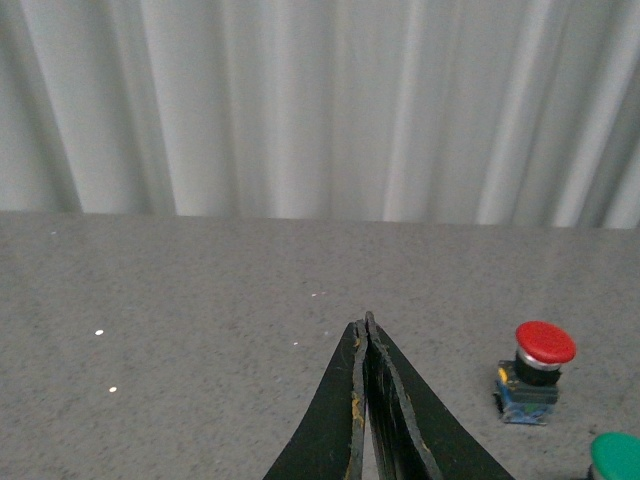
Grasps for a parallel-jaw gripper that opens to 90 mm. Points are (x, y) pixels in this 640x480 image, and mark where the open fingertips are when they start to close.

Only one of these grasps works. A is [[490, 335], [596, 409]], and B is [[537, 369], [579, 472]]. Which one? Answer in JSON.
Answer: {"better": "A", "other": "finger_hits_object"}

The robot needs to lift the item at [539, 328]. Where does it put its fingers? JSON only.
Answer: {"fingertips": [[492, 353], [581, 390]]}

